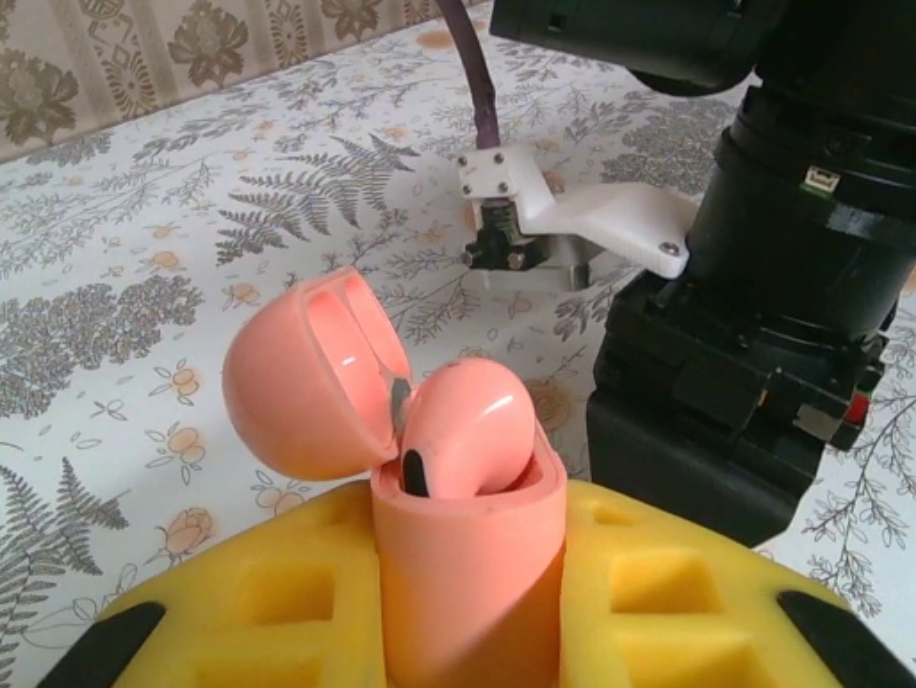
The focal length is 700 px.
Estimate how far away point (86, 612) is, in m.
0.247
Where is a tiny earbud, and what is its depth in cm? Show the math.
Location: (469, 423)
Edges: (405, 428), (535, 428)
Apparent size = 535 - 405 = 130 px
Real size ≈ 1.5 cm
Distance = focal length · real size / apparent size = 700 · 1.5 / 130 = 8.1 cm
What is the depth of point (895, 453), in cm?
28.9
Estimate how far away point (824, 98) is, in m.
0.158
